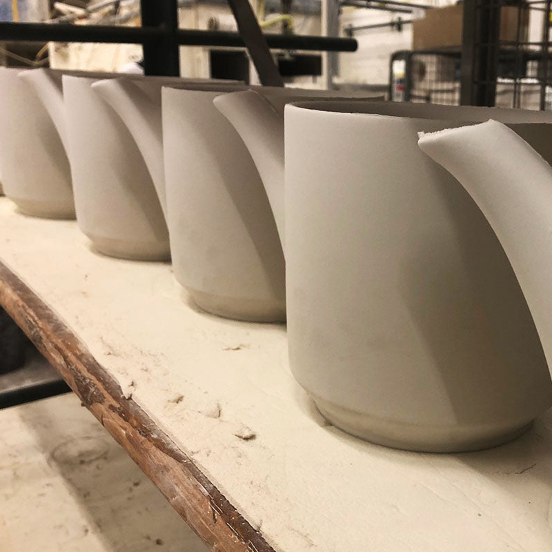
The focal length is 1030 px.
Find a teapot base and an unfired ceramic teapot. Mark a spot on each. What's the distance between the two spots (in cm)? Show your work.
Teapot base: pixel (420, 432), depth: about 37.9 cm
Unfired ceramic teapot: pixel (407, 273), depth: about 35.9 cm
Difference across the image: about 5.9 cm
Depth difference = 37.9 - 35.9 = 2.0 cm
Total distance = sqrt(difference across the image^2 + depth difference^2) = sqrt(5.9^2 + 2.0^2) = 6.2 cm
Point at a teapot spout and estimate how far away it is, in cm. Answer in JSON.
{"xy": [539, 260], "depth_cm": 30.7}
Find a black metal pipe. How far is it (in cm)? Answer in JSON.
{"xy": [270, 41], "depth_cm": 88.0}
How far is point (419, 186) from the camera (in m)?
0.349
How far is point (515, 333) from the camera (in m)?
0.366
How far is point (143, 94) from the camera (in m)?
0.542
